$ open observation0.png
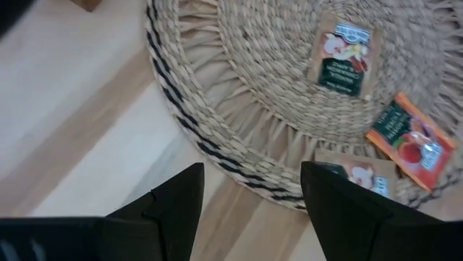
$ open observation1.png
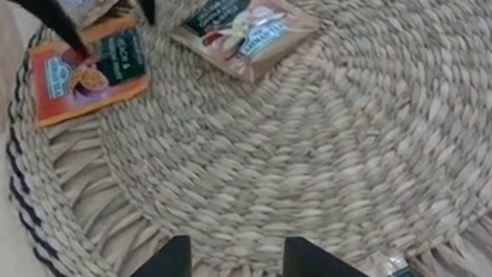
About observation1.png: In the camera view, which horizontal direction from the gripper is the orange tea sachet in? Left.
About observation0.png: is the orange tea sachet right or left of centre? Right.
